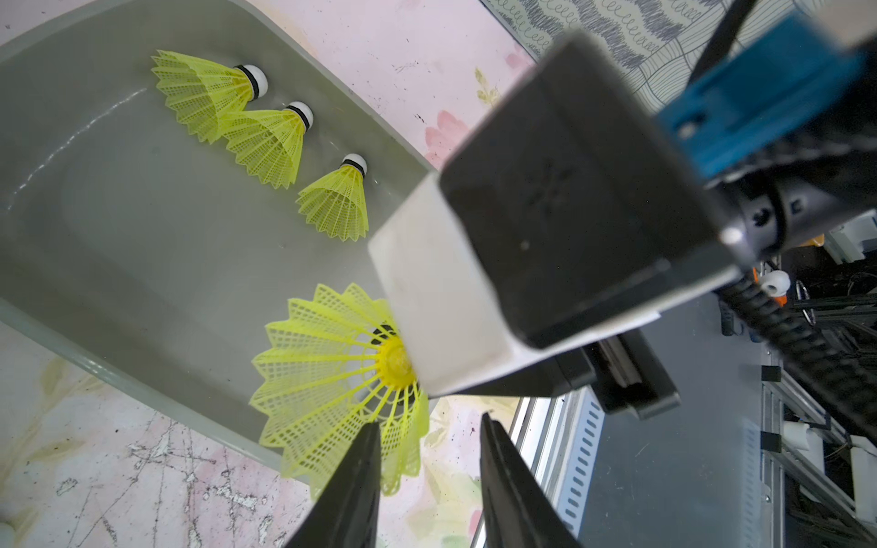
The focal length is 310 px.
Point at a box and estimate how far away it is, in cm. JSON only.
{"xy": [142, 237], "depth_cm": 24.1}
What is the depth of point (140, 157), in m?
0.250
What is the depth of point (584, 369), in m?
0.102
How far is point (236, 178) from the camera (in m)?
0.278
